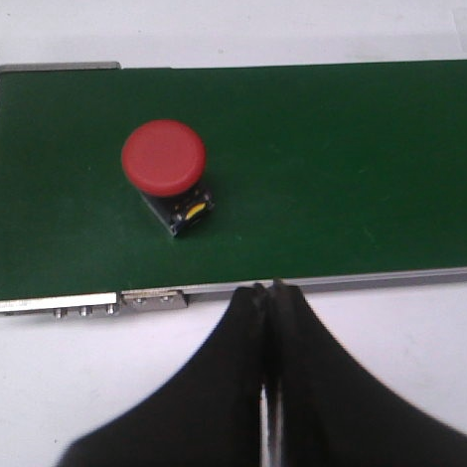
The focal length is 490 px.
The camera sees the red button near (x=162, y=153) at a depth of 23.0 cm.
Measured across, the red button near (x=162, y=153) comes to 3.8 cm.
